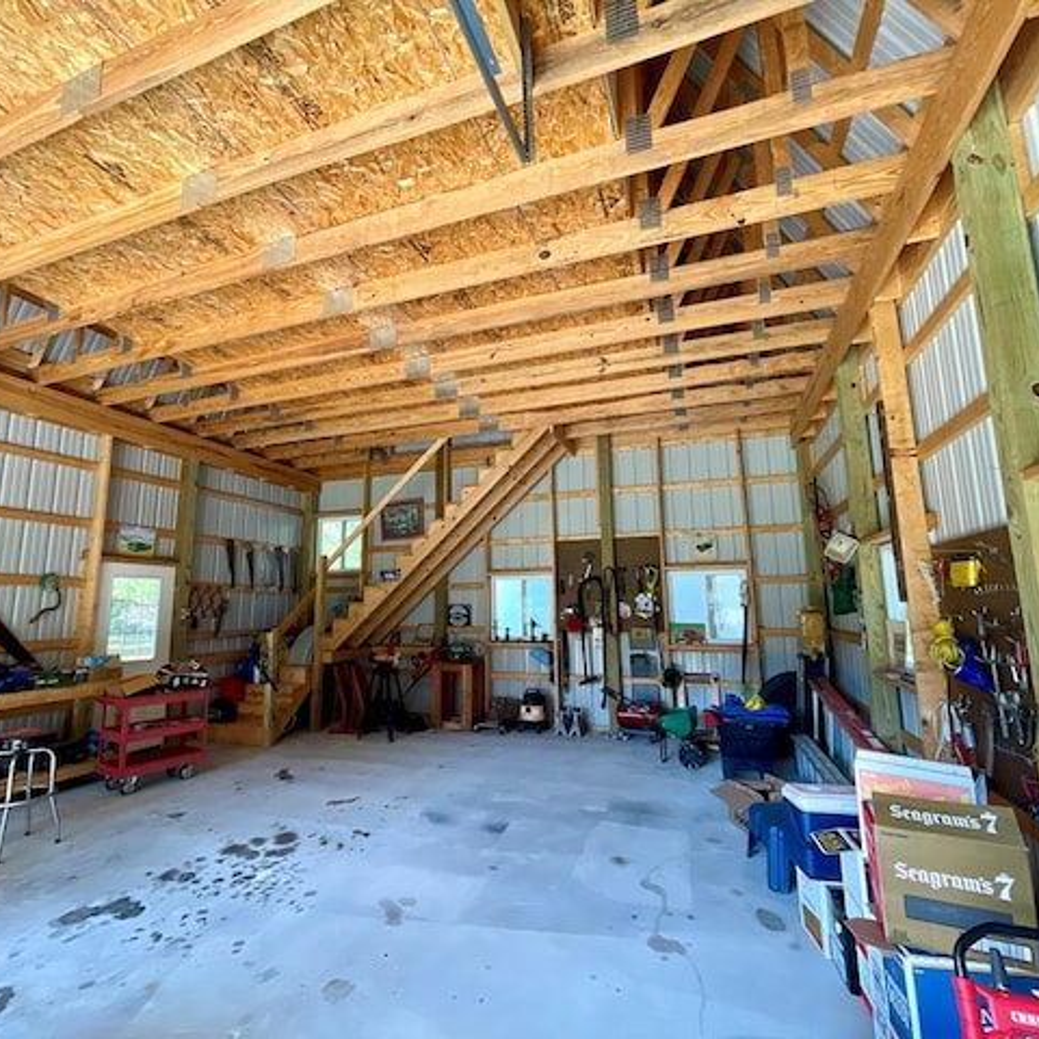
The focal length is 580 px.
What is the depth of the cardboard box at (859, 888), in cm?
248.3
